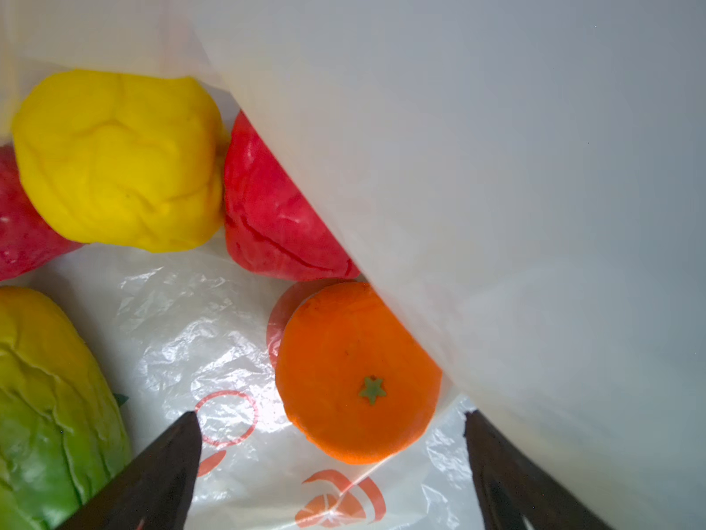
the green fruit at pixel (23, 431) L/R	Left.
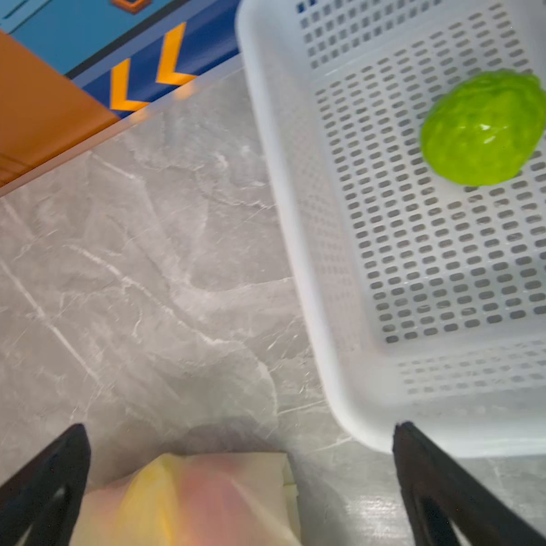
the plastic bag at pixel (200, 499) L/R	Left.
